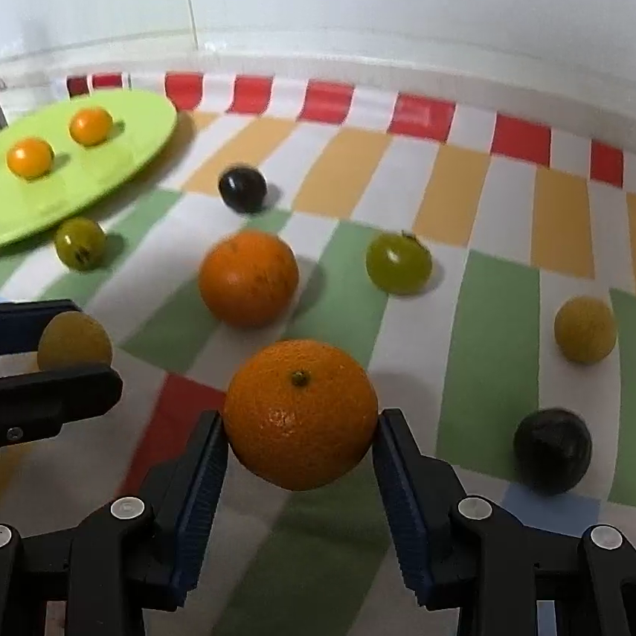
Moving the green fruit located at [398, 261] so it sits at the dark fruit located at [551, 442]: farther from the camera, or closer to the camera?
Closer
Is the measured width of the green fruit located at [398, 261] above 1 centimeter? Return a boolean.
True
In the image, should the green fruit located at [398, 261] move up or down to reach the dark fruit located at [551, 442]?
Down
Which direction, right or left, gets the dark fruit located at [551, 442] over to the green fruit located at [398, 261]?
Left
If the green fruit located at [398, 261] stays put, which way does the small yellow-green fruit located at [584, 325] go to reach it, right or left?
Left
If someone slid the dark fruit located at [551, 442] over to the small yellow-green fruit located at [584, 325], would it travel up or down in the frame?
Up
